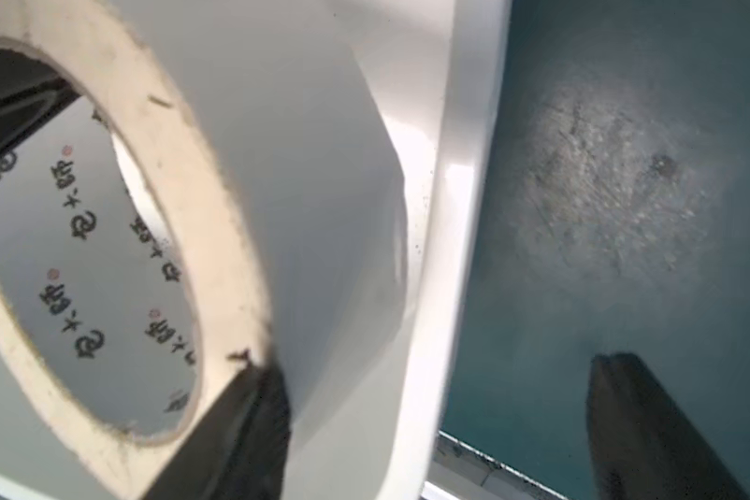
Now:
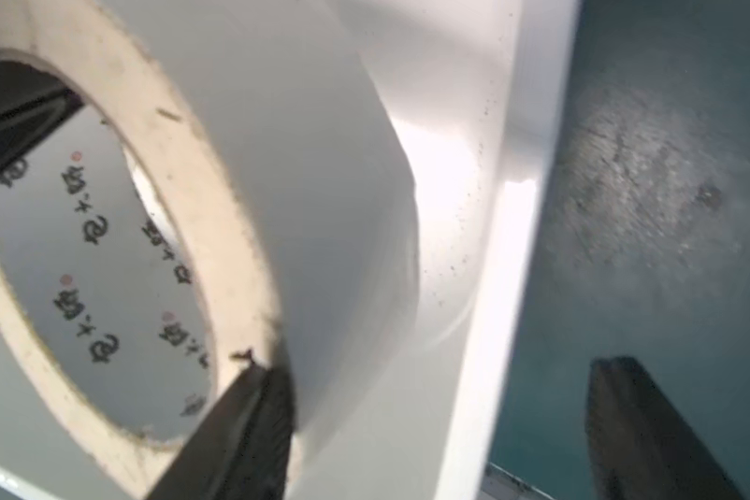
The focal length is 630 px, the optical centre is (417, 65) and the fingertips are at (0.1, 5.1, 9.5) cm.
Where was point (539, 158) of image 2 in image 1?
[479, 129]
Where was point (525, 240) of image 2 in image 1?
[467, 211]
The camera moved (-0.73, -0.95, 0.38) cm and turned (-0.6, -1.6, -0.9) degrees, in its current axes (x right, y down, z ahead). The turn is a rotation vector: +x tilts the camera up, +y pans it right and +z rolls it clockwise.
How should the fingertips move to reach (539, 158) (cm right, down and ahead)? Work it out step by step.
In image 1: (479, 129)
Lens distortion: small
With the camera's turn undone = (479, 129) rotated by (0.6, 1.6, 0.9) degrees = (496, 124)
Shift in x = 496 - 539 = -43 px
Pixels from centre = 496 - 417 = 79 px
Depth = (focal length * move right - pixels from centre * move ahead) / shift = (630 * (-0.73) - 79 * 0.38) / (-43) = (-459.9 - 30.02) / (-43) = -489.92 / (-43) = 11.4 cm
Right of the camera = (x - centre x) * depth / focal length = (539 - 417) * 11.4 / 630 = 2.2 cm
Down from the camera = (y - centre y) * depth / focal length = (158 - 65) * 11.4 / 630 = 1.7 cm
From the fingertips = (right, down, depth) - fingertips = (2.2, 1.7, 11.4) - (0.1, 5.1, 9.5) = (2.1, -3.4, 1.9) cm
Between the fingers? no
